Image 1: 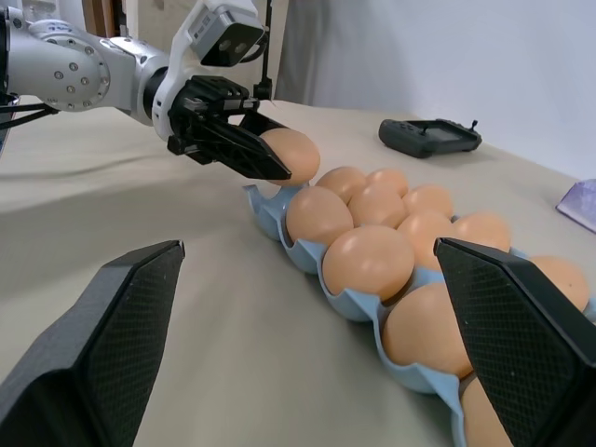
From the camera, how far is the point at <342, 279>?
From the viewpoint of this photo, the point at <342, 279> is 190 mm away.
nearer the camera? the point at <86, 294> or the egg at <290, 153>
Of the point at <86, 294> and the egg at <290, 153>, the shallower in depth is the point at <86, 294>.
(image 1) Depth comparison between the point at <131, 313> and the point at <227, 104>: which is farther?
Of the point at <131, 313> and the point at <227, 104>, the one farther from the camera is the point at <227, 104>.
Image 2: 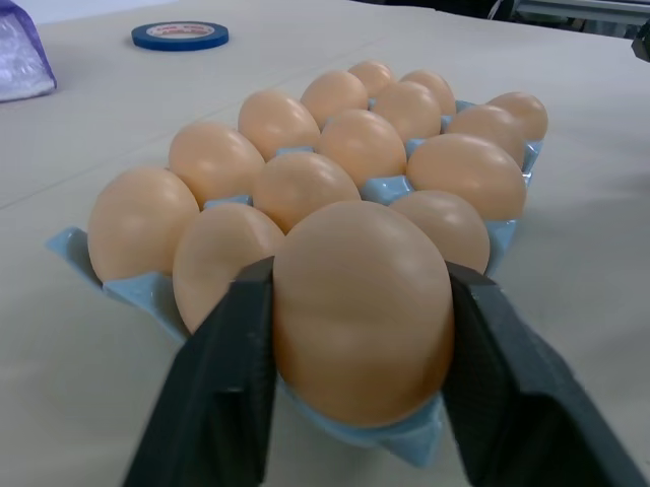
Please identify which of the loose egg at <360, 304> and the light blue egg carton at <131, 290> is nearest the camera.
The loose egg at <360, 304> and the light blue egg carton at <131, 290> differ in depth, and the closer of them is the loose egg.
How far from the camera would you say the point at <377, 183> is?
The camera sees the point at <377, 183> at a depth of 163 mm.
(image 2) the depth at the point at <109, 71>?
The z-distance from the camera to the point at <109, 71> is 399 mm.
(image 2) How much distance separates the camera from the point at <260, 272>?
The camera sees the point at <260, 272> at a depth of 86 mm.
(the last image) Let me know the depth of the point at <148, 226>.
From the look of it, the point at <148, 226> is 128 mm from the camera.
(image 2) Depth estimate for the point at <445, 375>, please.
Relative to the camera, the point at <445, 375> sits at a depth of 79 mm.
